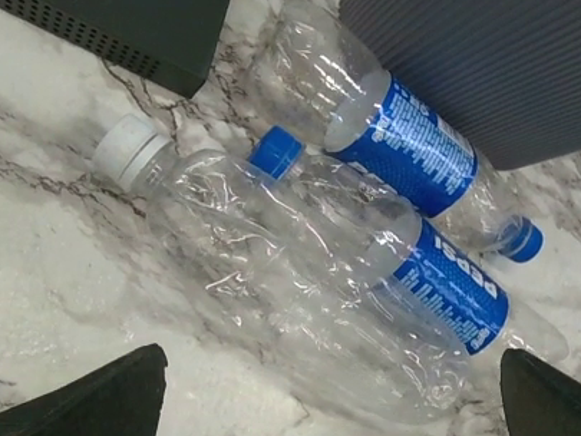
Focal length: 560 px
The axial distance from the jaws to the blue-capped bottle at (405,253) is 5.1 inches.
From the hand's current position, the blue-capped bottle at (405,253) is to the right.
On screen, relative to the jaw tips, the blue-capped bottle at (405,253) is higher.
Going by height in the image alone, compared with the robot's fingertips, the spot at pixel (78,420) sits lower.
